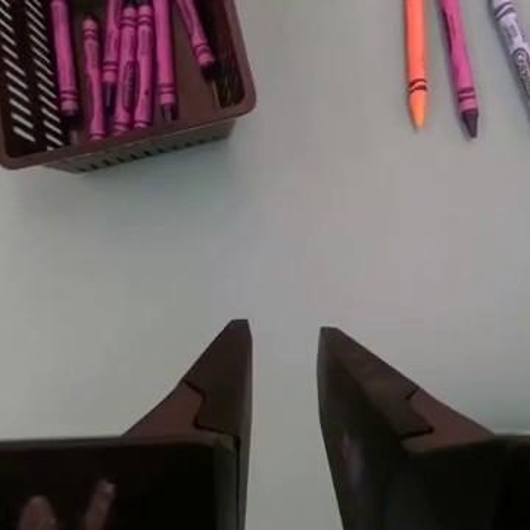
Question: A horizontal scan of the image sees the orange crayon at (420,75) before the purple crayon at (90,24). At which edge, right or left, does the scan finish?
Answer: Left

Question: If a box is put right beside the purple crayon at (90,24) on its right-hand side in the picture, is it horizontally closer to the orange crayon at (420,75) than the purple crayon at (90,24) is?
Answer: Yes

